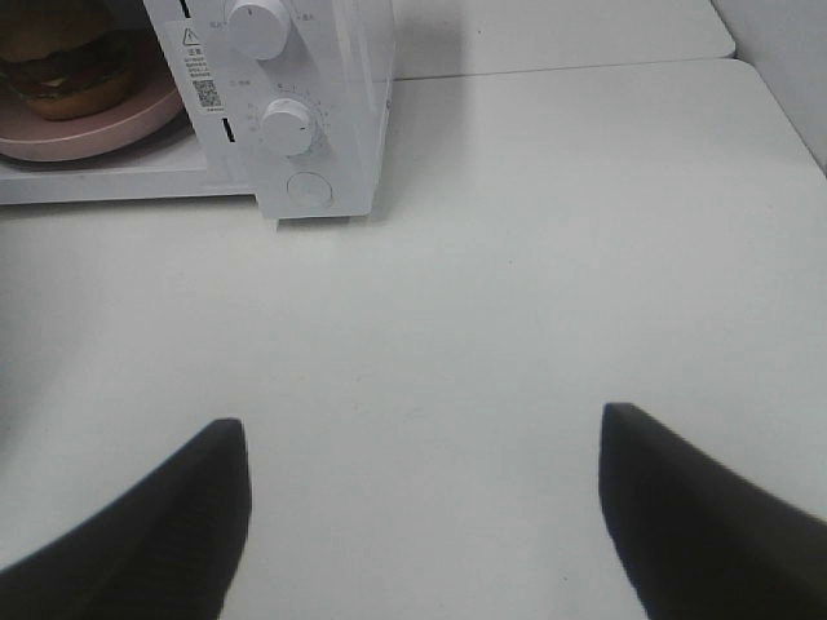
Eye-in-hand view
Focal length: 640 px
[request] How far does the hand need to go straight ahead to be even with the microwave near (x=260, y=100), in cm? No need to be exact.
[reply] Still 38cm.
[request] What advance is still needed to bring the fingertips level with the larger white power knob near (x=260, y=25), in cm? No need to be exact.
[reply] 34cm ahead.
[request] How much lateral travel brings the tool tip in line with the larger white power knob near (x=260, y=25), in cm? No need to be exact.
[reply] About 9cm to the left, I think.
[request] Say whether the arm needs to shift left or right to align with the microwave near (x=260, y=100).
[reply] The answer is left.
